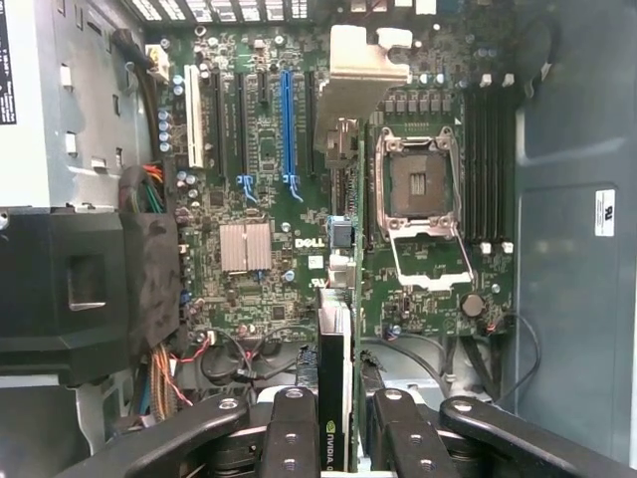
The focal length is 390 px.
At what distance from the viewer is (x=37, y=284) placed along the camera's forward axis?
209mm

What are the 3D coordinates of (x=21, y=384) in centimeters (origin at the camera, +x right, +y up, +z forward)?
(-17.2, -8.2, 22.5)

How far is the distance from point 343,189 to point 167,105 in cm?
17.3

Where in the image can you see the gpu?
[334, 349]

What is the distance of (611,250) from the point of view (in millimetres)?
248

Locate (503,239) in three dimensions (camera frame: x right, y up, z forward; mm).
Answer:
(171, 4, 359)

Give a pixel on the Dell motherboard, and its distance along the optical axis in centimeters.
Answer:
(270, 189), 35.4 centimeters

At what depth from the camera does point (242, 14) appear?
326 mm

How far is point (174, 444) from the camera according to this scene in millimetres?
82

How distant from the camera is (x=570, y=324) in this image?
0.29 metres

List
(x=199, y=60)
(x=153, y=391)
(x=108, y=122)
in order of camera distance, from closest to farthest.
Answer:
(x=108, y=122) < (x=153, y=391) < (x=199, y=60)

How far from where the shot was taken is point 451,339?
1.254 ft

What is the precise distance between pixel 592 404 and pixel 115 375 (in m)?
0.33

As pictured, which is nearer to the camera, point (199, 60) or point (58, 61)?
point (58, 61)

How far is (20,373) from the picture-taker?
22.2 cm

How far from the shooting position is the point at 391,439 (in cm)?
8.3

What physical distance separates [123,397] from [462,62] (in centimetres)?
39.4

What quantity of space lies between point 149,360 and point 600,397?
0.32 m

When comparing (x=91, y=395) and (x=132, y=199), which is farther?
(x=132, y=199)
